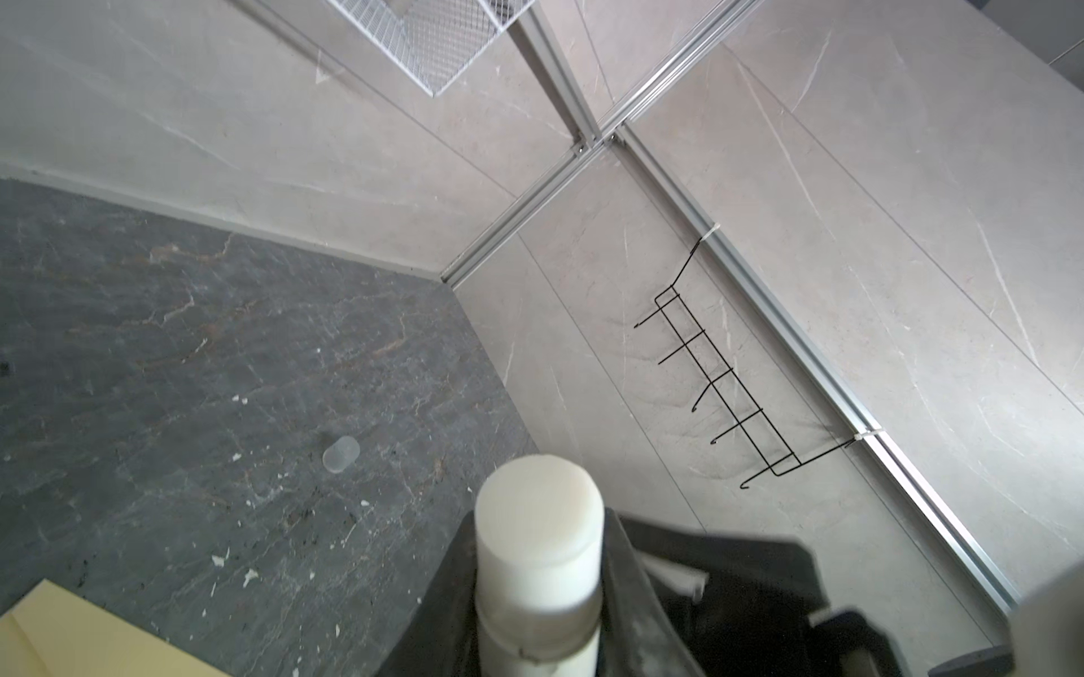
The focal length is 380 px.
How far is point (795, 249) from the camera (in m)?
0.629
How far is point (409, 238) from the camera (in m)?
0.702
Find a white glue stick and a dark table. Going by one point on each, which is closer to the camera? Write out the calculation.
White glue stick: at (537, 492), depth ~ 6.8 cm
Dark table: at (175, 351), depth ~ 33.0 cm
Depths: 6.8 < 33.0
Closer: white glue stick
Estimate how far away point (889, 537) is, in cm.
55.9
